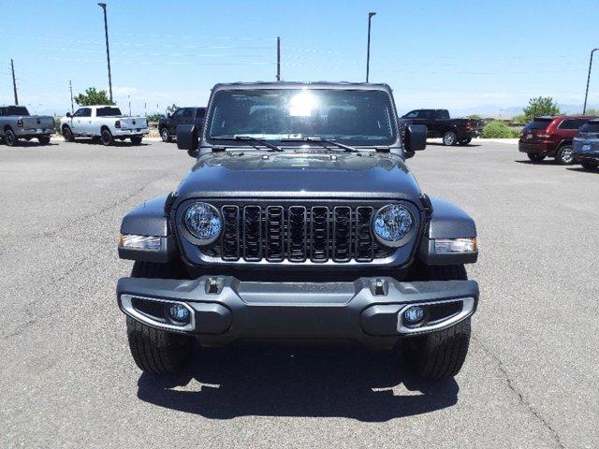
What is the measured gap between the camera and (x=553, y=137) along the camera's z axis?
747 inches

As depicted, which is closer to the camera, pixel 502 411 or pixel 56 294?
pixel 502 411

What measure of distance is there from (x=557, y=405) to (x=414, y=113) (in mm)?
27197

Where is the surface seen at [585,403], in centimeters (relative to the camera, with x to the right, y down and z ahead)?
(172, 108, 344)

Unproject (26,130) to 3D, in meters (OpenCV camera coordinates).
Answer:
(-12.64, -4.36, 26.47)

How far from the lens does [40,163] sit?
1891cm

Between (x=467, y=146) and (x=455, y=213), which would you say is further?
(x=467, y=146)

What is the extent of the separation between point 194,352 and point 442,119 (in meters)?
26.9

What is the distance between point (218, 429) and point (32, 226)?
6.49 meters

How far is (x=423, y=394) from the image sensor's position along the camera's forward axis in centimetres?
359

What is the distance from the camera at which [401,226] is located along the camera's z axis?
319cm

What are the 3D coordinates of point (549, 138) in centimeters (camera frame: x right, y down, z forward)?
(833, -285, 1902)

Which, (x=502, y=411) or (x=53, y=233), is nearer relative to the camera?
(x=502, y=411)

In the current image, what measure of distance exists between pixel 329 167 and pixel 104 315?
2525 mm

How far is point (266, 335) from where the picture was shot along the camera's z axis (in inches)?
117

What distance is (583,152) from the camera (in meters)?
16.4

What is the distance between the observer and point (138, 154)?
22406 millimetres

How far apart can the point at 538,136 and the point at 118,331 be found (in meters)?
18.0

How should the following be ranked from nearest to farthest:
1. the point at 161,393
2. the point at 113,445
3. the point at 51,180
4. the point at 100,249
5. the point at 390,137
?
1. the point at 113,445
2. the point at 161,393
3. the point at 390,137
4. the point at 100,249
5. the point at 51,180

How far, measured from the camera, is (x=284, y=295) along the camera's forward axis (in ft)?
9.52

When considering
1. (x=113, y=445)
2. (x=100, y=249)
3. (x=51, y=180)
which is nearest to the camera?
(x=113, y=445)

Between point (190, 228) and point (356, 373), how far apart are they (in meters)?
1.56

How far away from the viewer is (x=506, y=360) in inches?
159
